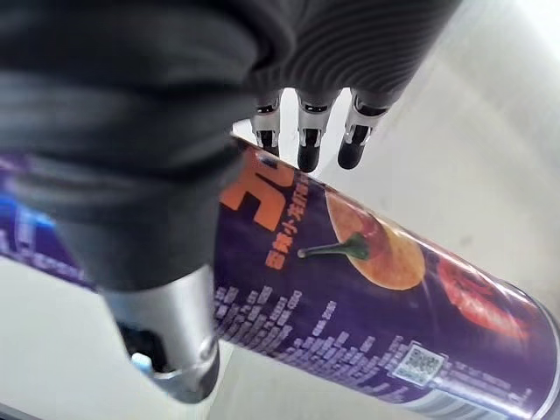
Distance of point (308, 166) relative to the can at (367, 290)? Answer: About 11.5 cm.
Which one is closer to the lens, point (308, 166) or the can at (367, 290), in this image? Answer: The can at (367, 290).
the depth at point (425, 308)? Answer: About 9.6 cm.
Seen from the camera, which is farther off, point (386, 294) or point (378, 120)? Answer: Point (378, 120).
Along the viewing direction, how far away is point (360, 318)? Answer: About 9.0 cm.
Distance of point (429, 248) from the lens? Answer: About 10.9 cm.
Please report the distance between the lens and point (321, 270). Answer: About 9.0 cm.
